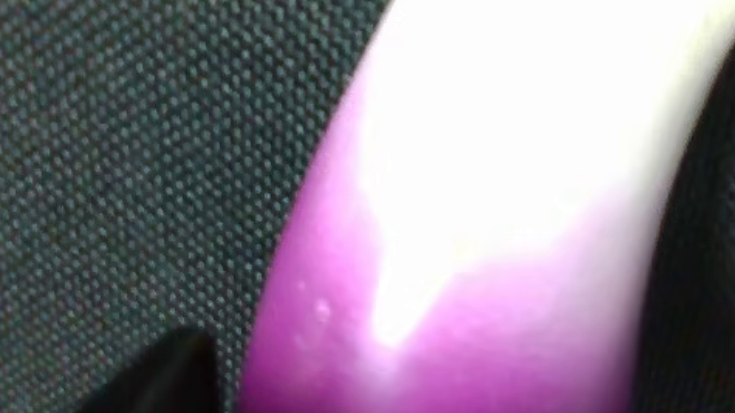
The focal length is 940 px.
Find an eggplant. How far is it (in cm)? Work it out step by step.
Position in the image: (438, 365)
Opposite edges: (352, 78), (670, 188)
Apparent span = sqrt((670 - 352)^2 + (188 - 78)^2) = 336 px
Real span ≈ 3.3 cm
Depth = focal length * real span / apparent span = 940 * 3.3 / 336 = 9.2 cm
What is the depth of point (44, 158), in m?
0.127
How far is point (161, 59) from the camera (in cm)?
11.8
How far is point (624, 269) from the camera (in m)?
0.092
